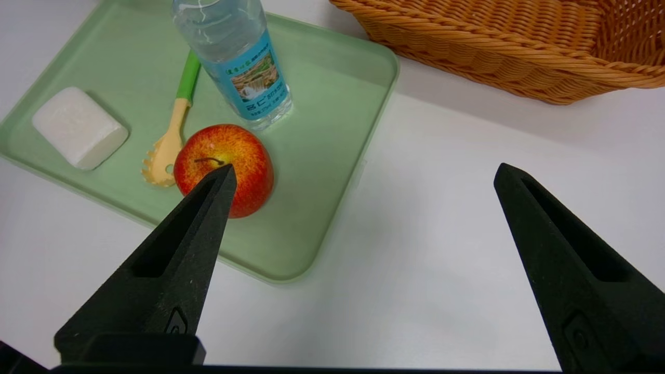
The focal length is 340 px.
Question: Ignore everything else; how wide is the white soap bar?
Answer: Around 0.059 m.

Question: What length does the white soap bar have?
Answer: Around 0.086 m.

Question: Could you check which is nearer to the camera, the apple or the white soap bar?
Answer: The apple.

